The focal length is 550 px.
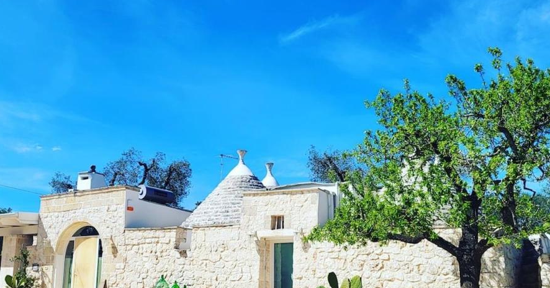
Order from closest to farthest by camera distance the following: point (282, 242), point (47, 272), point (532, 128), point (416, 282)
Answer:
point (532, 128)
point (416, 282)
point (282, 242)
point (47, 272)

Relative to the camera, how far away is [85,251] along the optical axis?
60.6 feet

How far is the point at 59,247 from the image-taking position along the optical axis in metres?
18.7

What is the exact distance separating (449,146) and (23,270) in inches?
552

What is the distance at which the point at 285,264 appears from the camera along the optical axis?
608 inches

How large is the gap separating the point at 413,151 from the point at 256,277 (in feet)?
22.3

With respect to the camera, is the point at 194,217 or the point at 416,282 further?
the point at 194,217

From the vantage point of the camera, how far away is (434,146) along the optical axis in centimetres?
1002

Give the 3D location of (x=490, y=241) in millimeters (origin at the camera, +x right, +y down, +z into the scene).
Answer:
(3541, 1606, 8979)

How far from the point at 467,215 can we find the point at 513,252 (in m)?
4.43

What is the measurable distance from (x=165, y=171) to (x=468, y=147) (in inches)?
1121

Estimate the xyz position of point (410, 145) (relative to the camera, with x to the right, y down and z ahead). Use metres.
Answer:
(2.52, 0.03, 10.26)

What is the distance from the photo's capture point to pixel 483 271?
1222cm

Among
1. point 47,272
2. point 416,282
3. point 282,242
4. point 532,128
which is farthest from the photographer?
point 47,272

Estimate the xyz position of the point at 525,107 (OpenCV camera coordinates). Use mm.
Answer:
(4208, -608, 9254)

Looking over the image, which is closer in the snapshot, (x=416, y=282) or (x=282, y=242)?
(x=416, y=282)

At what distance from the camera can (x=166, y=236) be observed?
55.3 ft

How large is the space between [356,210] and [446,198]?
6.16 feet

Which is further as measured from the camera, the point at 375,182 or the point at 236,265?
the point at 236,265

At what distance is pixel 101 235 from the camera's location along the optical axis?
17.9m

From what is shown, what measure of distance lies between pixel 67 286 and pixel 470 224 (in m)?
14.3

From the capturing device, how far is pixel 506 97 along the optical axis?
9526mm

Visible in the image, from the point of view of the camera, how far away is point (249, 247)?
1554cm
